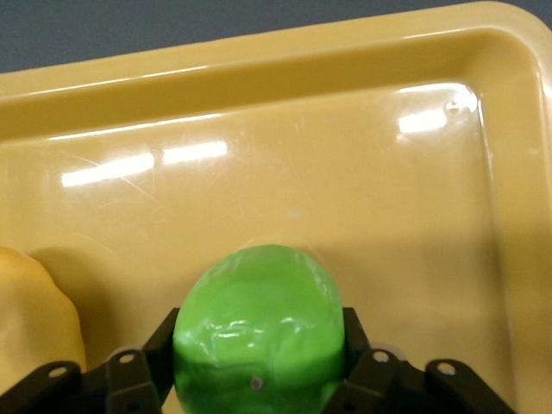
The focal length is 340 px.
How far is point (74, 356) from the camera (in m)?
0.156
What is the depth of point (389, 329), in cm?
17.8
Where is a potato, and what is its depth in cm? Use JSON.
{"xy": [30, 319], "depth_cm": 14.2}
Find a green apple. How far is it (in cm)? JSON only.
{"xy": [258, 332], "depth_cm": 11.6}
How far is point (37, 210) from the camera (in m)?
0.184
